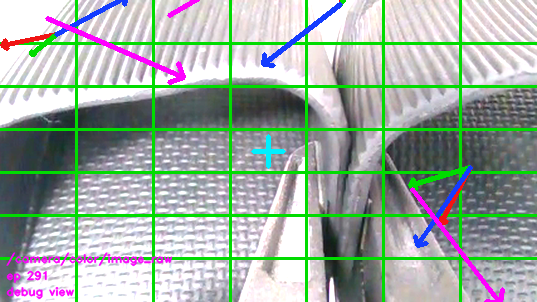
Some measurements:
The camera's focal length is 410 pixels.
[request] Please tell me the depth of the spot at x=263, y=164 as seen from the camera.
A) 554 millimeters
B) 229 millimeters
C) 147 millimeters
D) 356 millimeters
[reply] C)
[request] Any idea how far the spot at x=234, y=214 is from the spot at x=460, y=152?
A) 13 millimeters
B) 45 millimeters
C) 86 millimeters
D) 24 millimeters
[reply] C)
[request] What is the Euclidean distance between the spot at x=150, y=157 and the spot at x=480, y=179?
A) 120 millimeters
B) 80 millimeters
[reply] A)
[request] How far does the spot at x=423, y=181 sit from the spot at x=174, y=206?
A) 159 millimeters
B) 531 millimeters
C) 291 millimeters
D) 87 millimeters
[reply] D)
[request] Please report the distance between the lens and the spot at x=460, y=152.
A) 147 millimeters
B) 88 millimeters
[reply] A)
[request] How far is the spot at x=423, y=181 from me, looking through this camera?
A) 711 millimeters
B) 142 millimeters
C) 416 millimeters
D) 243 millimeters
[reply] B)
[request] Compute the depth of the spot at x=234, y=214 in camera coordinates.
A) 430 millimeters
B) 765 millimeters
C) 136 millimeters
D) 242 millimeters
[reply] C)
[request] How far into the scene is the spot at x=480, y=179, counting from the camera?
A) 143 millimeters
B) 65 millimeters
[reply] A)
